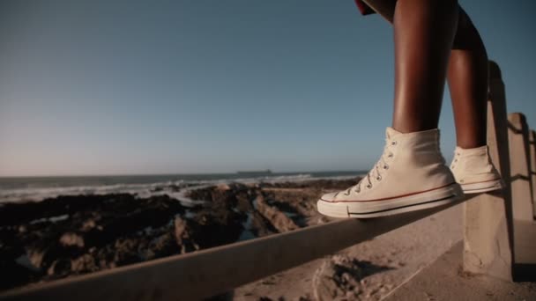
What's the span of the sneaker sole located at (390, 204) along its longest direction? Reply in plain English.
It's 263 mm long.
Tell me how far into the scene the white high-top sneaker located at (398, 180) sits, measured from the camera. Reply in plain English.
The white high-top sneaker located at (398, 180) sits about 559 mm away.
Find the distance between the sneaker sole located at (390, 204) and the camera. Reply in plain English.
The camera is 534 mm from the sneaker sole located at (390, 204).
